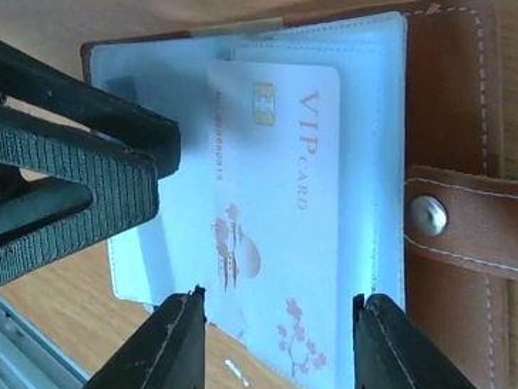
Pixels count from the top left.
To slide the wallet at x=483, y=228 toward the card at x=273, y=131, which way should I push it, right or left, from the camera's view?

Left

Suppose a calibration error shifted a marker from the card at x=273, y=131 to the wallet at x=483, y=228. In which direction is the shift, right or left?

Right

